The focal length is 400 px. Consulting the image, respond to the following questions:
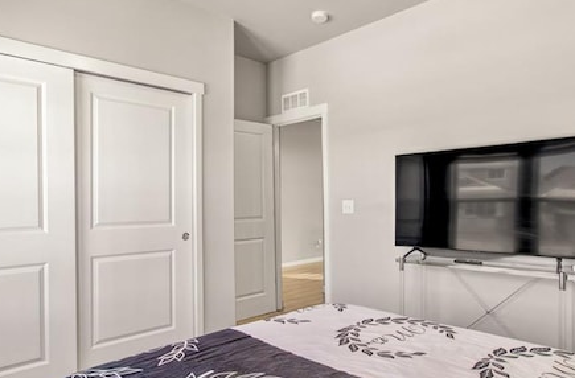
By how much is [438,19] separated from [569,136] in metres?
1.30

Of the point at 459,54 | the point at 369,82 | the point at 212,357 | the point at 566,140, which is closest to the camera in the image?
the point at 212,357

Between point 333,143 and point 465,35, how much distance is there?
4.57 feet

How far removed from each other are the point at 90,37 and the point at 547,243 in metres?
3.15

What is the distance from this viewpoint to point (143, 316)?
2919mm

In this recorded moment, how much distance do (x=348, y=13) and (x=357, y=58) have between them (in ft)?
1.34

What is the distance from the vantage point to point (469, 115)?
2.88 metres

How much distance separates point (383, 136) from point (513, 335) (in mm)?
1754

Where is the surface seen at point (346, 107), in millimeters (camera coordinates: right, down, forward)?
(544, -735, 3660)

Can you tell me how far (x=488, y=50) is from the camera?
2790 mm

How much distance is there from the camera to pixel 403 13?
327 cm

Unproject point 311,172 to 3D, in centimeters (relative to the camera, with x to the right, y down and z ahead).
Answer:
(46, -31, 759)

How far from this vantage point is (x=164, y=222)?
3.04 m

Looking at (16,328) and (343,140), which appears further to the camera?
(343,140)

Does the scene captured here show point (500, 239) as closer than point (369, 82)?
Yes

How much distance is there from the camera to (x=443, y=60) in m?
3.02

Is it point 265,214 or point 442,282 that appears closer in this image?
point 442,282

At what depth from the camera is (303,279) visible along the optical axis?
5903 mm

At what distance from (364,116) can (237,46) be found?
4.93ft

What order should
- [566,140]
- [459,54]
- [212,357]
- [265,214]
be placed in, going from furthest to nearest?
1. [265,214]
2. [459,54]
3. [566,140]
4. [212,357]

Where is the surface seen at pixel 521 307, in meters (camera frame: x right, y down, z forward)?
(1.56, 0.79, 2.61)

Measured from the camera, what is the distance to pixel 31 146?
2426 millimetres

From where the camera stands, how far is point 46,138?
2.48 m
